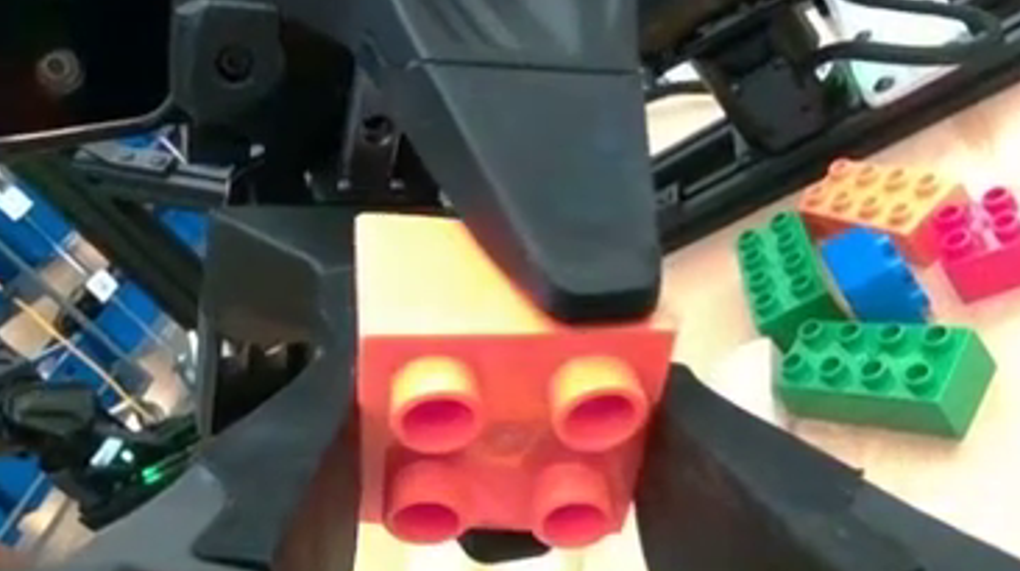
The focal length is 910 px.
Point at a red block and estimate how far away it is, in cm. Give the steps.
Position in the image: (993, 252)
Edges: (977, 201), (1007, 290)
Apparent span = √((1007 − 977)² + (290 − 201)²) = 94 px
True span ≈ 3.5 cm
Depth = focal length × true span ÷ apparent span = 910 × 3.5 ÷ 94 = 33.9 cm
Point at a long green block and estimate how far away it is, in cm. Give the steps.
Position in the image: (862, 374)
Edges: (877, 425), (891, 325)
Apparent span = √((891 − 877)² + (425 − 325)²) = 101 px
True span ≈ 3.5 cm
Depth = focal length × true span ÷ apparent span = 910 × 3.5 ÷ 101 = 31.5 cm
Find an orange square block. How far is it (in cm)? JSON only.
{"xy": [511, 399], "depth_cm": 9.0}
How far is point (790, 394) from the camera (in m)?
0.33
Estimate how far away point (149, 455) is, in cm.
74.7
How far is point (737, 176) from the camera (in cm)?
45.3
